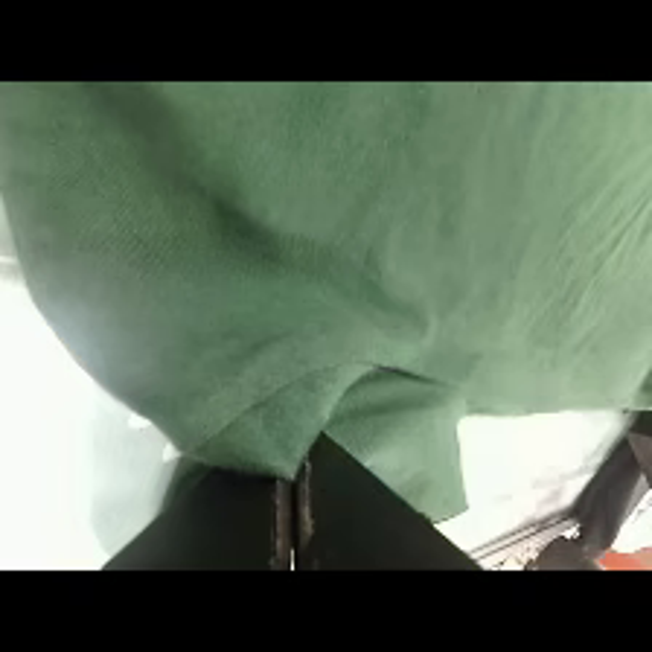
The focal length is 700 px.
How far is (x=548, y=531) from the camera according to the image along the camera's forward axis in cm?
68.3

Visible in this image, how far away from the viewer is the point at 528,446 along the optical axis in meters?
0.482

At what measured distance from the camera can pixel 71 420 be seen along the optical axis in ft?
0.584

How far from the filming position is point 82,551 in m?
0.213

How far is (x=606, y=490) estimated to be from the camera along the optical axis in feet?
2.357

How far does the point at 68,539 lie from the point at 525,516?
19.12 inches

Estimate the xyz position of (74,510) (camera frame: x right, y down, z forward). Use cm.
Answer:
(-6.5, 4.9, 19.9)

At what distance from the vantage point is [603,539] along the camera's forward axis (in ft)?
2.431

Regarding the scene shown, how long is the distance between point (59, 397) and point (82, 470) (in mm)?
30

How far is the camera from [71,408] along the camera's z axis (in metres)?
0.176

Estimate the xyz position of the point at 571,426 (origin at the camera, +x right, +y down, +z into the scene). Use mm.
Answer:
(203, 68, 530)

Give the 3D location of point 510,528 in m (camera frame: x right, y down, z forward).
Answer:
(0.176, 0.163, 0.594)

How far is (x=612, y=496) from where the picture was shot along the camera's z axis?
2.355 ft

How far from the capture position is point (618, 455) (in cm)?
69.8

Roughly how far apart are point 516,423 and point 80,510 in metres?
0.304

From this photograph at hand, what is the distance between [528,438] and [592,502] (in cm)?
32.1
